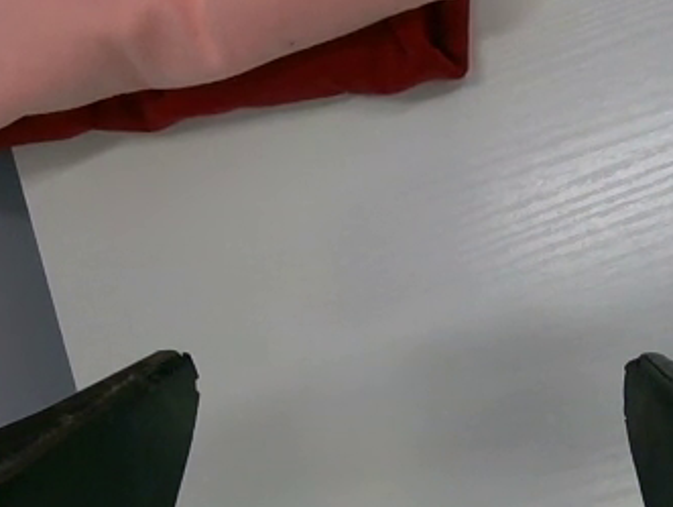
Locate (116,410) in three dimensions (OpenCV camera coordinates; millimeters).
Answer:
(-32, 23, 121)

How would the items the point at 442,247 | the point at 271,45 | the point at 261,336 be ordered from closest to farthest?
1. the point at 271,45
2. the point at 442,247
3. the point at 261,336

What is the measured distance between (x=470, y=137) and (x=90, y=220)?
15.5 cm

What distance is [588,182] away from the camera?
226 mm

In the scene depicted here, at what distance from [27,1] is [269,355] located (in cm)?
13.3

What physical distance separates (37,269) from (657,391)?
0.309 metres

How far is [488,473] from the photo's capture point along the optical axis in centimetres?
24.3

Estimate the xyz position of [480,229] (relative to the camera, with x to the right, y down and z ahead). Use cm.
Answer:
(4.5, -0.7, 24.2)

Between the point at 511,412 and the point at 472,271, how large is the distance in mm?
45

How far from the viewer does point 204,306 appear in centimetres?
29.3

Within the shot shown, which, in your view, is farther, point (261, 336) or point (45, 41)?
point (261, 336)

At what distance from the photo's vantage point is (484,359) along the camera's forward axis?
242 millimetres

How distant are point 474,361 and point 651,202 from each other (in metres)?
0.072

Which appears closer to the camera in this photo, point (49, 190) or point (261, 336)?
point (261, 336)

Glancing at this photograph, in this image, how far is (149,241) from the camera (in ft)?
0.996

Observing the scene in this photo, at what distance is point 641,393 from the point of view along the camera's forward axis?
0.130 m

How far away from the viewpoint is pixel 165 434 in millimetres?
141

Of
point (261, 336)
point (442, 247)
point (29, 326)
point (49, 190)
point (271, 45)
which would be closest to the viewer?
point (271, 45)

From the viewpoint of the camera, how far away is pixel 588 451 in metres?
0.227

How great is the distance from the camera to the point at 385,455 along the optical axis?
0.260 m

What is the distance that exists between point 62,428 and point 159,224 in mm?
198

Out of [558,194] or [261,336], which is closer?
[558,194]

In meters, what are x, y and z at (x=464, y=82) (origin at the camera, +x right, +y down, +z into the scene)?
(0.040, -0.052, 0.243)
